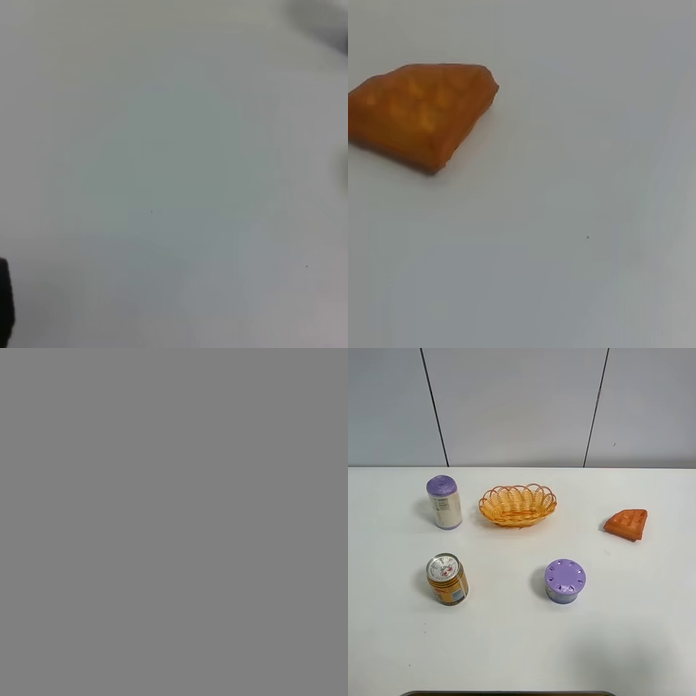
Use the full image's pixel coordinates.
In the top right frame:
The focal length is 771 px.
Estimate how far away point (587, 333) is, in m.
0.43
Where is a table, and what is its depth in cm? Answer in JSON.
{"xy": [671, 226], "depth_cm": 48.6}
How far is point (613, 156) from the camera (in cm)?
52.3
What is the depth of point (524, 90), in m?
0.56
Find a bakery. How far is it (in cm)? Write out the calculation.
Pixel: (417, 115)
Edge pixels: (379, 75), (463, 139)
Apparent span = √((463 − 379)² + (139 − 75)²) = 106 px
Actual span ≈ 7.2 cm
Distance = focal length × actual span / apparent span = 771 × 7.2 / 106 = 52.4 cm
